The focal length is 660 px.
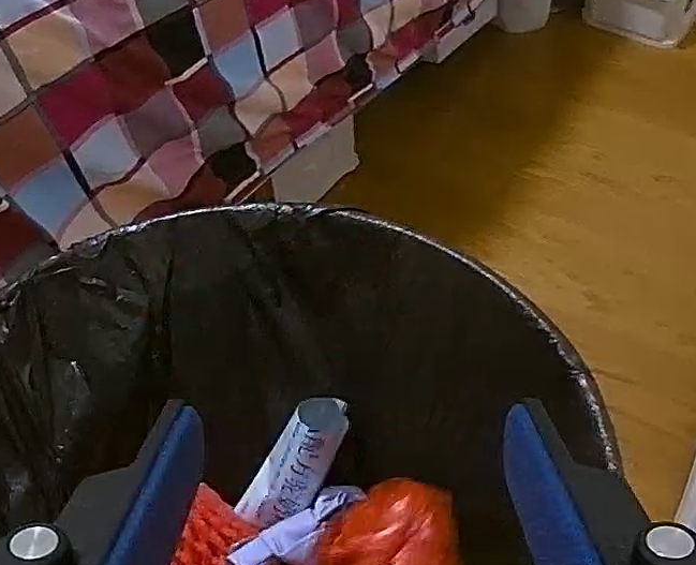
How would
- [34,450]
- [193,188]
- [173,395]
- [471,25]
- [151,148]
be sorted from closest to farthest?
[34,450] < [173,395] < [151,148] < [193,188] < [471,25]

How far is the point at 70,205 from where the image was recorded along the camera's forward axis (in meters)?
0.556

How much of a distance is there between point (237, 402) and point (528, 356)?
0.139 meters

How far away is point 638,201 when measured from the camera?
1.098 metres

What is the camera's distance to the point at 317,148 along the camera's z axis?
107.9 cm

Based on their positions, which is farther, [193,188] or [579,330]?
[579,330]

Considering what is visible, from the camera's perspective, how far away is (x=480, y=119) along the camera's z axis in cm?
128.8

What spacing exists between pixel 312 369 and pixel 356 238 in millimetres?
64

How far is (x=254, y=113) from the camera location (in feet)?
2.394

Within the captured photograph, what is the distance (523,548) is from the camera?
22.1 cm

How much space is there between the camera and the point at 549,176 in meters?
1.162

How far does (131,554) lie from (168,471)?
0.064ft

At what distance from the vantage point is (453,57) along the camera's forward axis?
4.792 feet

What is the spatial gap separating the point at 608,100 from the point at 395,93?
0.467 metres

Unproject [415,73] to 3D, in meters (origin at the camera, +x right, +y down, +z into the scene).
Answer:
(0.150, -0.464, 1.417)

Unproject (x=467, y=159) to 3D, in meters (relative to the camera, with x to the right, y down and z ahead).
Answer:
(0.223, -0.230, 1.210)

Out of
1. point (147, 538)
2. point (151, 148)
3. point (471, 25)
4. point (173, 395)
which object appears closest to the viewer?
point (147, 538)

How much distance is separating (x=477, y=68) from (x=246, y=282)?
127.6cm

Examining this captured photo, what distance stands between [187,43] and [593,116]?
951 millimetres

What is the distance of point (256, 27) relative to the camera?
686 mm

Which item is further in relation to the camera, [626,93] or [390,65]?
[626,93]

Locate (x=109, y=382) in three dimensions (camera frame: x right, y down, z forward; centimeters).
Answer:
(-10.6, 4.5, 28.1)

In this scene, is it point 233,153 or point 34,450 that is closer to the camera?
point 34,450
